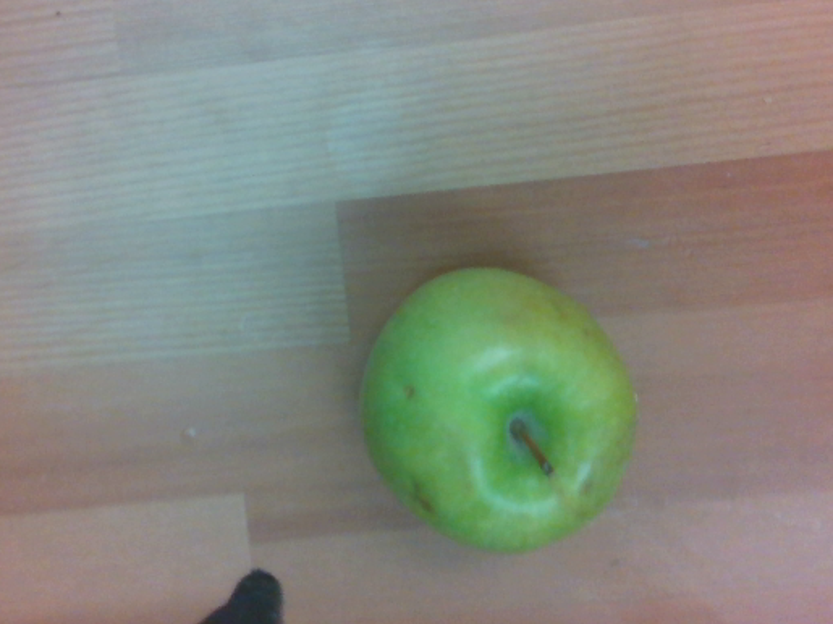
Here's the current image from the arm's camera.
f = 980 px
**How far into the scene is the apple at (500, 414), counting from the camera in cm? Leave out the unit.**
24.2

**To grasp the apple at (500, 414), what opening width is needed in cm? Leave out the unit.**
7.0

